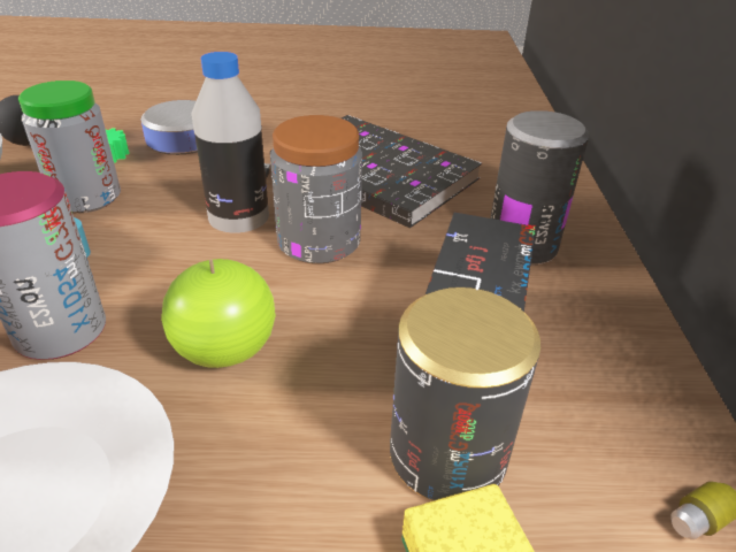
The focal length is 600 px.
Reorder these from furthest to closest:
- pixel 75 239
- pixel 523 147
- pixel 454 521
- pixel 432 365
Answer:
pixel 523 147 > pixel 75 239 > pixel 454 521 > pixel 432 365

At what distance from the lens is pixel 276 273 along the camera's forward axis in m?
0.526

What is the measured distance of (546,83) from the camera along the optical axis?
99.5cm

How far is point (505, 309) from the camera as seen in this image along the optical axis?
32.7cm

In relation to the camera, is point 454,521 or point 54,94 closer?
point 454,521

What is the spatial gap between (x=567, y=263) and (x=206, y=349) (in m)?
0.330

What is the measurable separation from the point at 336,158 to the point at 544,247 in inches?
7.85

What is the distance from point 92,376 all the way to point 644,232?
1.764 ft

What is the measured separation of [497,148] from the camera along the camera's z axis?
0.731 meters

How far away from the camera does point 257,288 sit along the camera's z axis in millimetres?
413

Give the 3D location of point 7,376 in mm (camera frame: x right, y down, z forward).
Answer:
(-237, 66, 397)

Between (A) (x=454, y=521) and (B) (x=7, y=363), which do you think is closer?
(A) (x=454, y=521)

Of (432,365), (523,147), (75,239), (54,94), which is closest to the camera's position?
(432,365)

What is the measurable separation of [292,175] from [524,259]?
0.193 metres

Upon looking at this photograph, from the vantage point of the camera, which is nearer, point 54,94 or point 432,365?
point 432,365

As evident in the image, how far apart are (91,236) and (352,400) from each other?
12.34 inches

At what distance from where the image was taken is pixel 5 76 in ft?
2.878

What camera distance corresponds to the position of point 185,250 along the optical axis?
550mm

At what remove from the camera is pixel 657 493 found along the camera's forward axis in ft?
1.196

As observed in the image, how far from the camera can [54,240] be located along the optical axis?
39.1 centimetres

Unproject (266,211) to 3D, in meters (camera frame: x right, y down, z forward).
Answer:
(-0.099, -0.063, 0.585)

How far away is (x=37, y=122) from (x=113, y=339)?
0.733ft

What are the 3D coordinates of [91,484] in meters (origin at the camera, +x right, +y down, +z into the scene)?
(-0.163, 0.123, 0.355)
